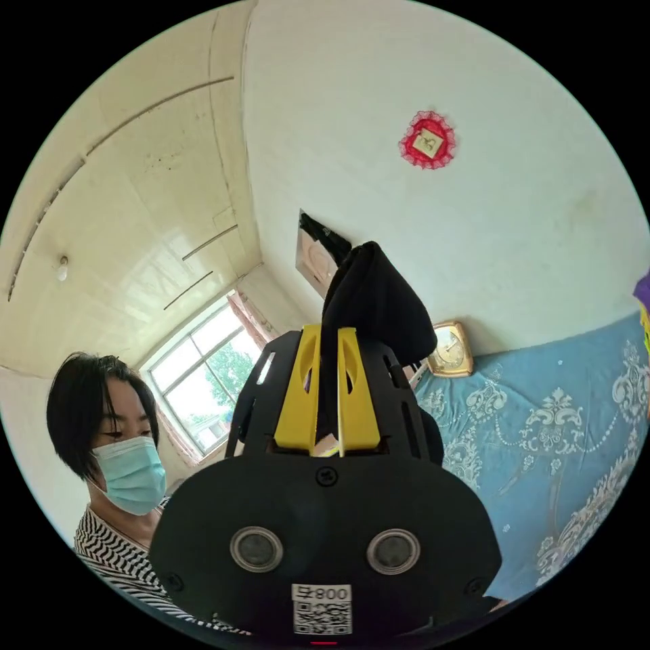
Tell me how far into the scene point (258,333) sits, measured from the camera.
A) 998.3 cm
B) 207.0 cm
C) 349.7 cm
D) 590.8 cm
C)
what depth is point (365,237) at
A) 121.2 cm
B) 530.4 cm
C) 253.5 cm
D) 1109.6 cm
A)
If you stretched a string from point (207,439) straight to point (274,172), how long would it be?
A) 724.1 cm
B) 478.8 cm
B)
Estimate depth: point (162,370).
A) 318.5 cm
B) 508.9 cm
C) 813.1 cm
A)
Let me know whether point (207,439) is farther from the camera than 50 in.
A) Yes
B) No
A)
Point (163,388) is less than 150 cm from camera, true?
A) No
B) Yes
A)
